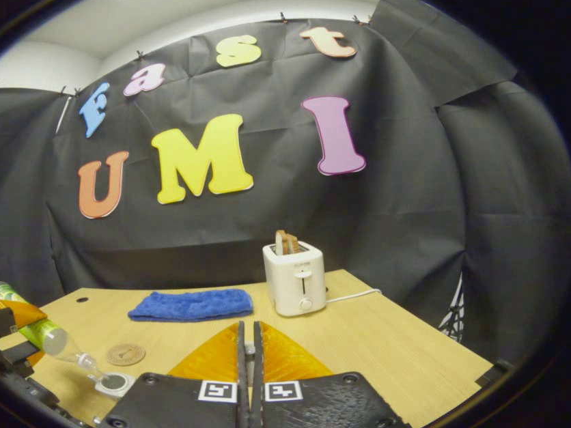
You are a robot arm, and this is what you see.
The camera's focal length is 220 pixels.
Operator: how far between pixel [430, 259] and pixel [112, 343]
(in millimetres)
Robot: 910mm
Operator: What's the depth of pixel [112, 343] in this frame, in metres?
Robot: 0.302m
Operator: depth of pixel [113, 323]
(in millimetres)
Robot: 393mm
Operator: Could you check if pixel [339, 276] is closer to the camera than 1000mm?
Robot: yes
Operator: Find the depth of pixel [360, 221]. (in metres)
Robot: 0.657m
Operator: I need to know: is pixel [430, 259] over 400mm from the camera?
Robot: yes
